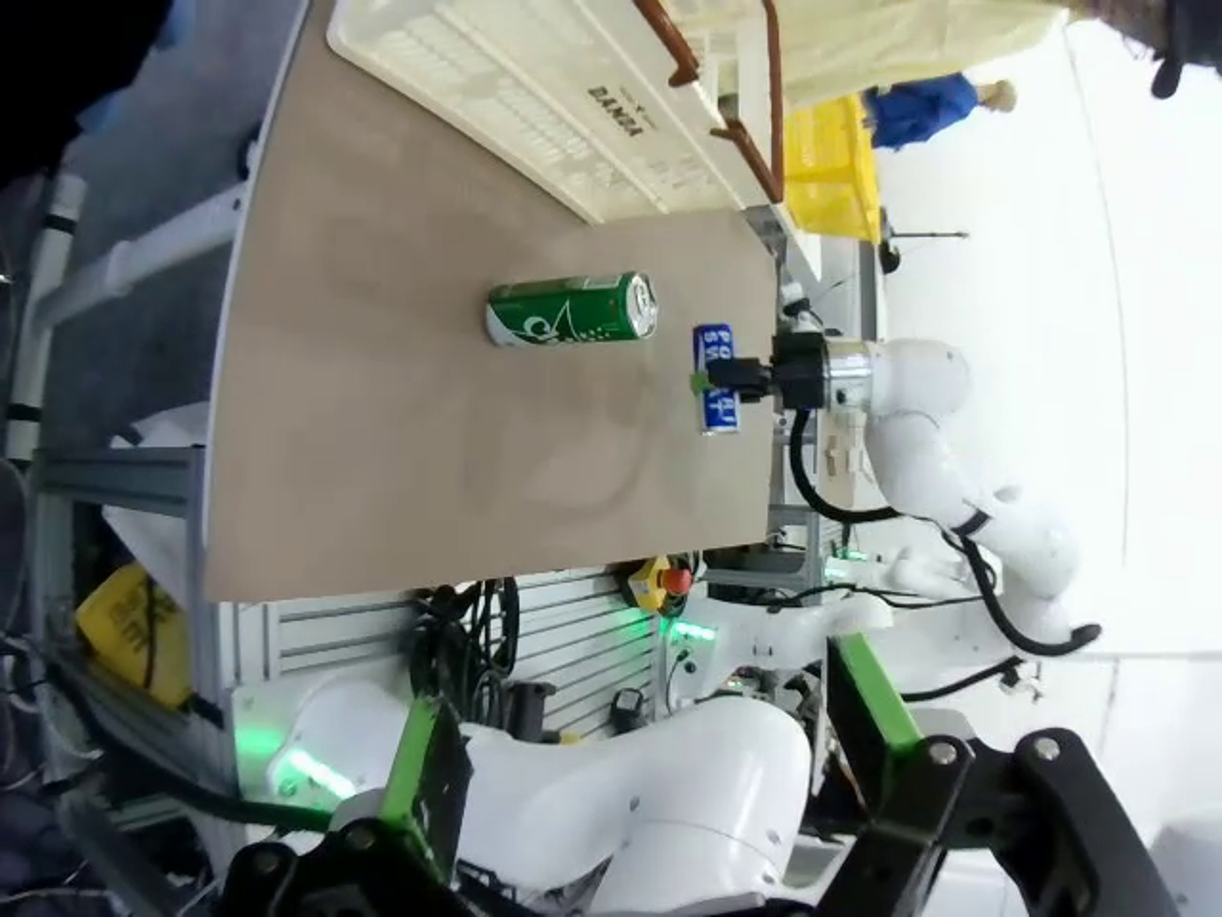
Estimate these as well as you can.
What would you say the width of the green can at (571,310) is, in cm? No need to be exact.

The green can at (571,310) is roughly 5 cm across.

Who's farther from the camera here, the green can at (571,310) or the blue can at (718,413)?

Of the pair the green can at (571,310) and the blue can at (718,413), the one farther out is the blue can.

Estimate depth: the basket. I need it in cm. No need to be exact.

The basket appears at a camera distance of 45 cm.

